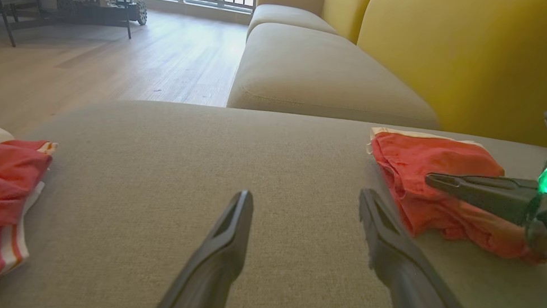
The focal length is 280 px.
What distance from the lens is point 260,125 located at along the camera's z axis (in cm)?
42.3

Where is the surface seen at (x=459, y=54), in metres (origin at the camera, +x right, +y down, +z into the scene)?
(0.516, -0.278, 0.723)

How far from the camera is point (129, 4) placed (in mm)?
2610

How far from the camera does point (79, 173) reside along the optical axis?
0.292m

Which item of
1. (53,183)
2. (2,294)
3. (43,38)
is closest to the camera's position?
(2,294)

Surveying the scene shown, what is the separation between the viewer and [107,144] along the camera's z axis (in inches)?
13.46

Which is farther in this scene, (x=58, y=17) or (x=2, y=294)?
(x=58, y=17)

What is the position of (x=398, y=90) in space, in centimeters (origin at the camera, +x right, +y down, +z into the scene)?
(36.6, -18.8, 78.5)

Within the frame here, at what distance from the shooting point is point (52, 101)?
1.252 metres

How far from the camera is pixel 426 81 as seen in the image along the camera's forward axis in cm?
85.2

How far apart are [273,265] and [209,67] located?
189.5cm

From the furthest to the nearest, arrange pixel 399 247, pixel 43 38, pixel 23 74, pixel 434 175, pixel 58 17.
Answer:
1. pixel 58 17
2. pixel 43 38
3. pixel 23 74
4. pixel 434 175
5. pixel 399 247

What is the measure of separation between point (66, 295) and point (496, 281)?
0.340 meters

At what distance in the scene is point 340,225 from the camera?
25.2 cm

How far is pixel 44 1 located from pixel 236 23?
1.864 meters

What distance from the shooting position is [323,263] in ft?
0.717

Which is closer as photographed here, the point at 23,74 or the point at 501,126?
the point at 501,126

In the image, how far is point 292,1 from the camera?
265.4 cm

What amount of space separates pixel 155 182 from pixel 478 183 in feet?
0.980

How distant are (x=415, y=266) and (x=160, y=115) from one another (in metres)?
0.419

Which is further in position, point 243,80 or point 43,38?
point 43,38

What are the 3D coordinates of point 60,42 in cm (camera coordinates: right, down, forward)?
(-140.0, -73.4, 196.7)
